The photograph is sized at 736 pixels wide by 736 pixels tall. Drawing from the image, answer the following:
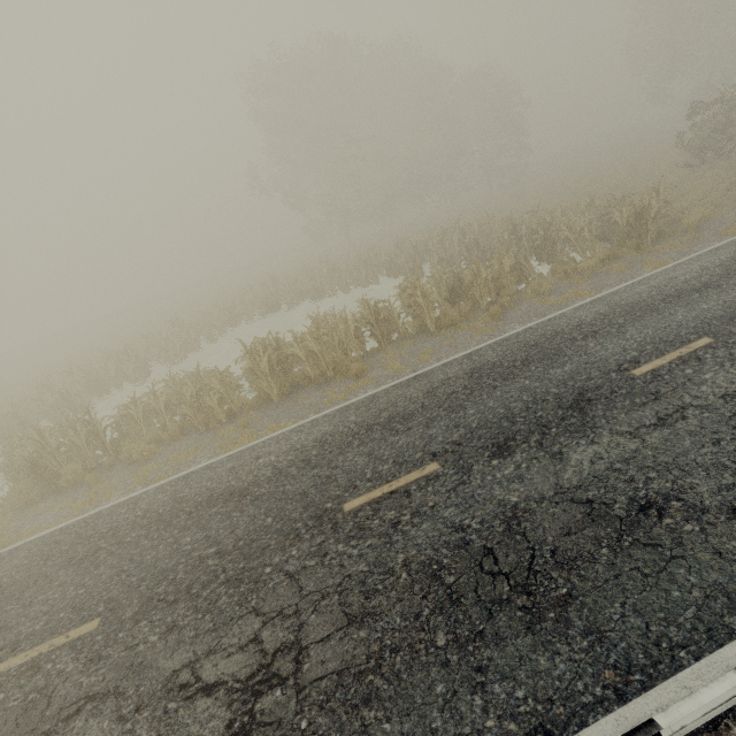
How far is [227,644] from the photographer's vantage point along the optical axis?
4738mm

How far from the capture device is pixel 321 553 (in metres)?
5.51

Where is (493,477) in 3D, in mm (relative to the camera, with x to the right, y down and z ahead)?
(1969, 1717, 5754)

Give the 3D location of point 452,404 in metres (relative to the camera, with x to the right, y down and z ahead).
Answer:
(1.81, 0.77, 7.87)

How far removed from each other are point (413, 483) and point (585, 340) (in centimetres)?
544

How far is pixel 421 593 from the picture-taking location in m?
4.55

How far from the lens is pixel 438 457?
6539 millimetres

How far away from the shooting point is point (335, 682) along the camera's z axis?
13.2ft

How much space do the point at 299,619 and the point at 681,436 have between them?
233 inches

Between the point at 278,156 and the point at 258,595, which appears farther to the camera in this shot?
the point at 278,156

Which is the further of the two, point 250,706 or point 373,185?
point 373,185

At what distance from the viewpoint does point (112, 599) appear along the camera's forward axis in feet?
19.7

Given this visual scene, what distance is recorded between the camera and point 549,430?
6270 millimetres

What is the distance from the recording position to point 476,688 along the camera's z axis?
3.62 meters

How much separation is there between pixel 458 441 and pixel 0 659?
26.3 feet

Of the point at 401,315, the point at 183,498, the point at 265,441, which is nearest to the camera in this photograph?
the point at 183,498

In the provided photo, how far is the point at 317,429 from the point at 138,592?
437cm

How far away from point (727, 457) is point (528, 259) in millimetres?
10850

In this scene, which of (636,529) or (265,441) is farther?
(265,441)

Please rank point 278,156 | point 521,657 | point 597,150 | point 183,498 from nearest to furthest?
1. point 521,657
2. point 183,498
3. point 278,156
4. point 597,150

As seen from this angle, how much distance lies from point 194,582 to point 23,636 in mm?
2964

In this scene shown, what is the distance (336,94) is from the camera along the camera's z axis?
106 feet

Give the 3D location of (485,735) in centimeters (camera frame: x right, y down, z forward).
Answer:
(107, 332, 333)
